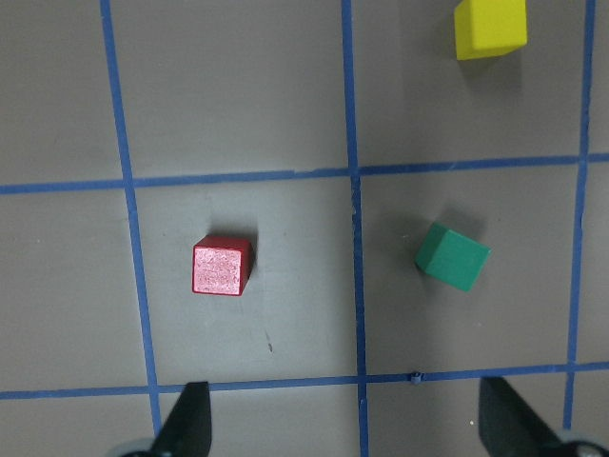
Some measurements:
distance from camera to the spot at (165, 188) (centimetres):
47.6
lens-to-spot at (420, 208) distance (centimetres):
48.0
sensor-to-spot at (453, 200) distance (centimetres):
47.9
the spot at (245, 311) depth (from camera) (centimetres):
50.2
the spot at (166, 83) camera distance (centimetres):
45.7
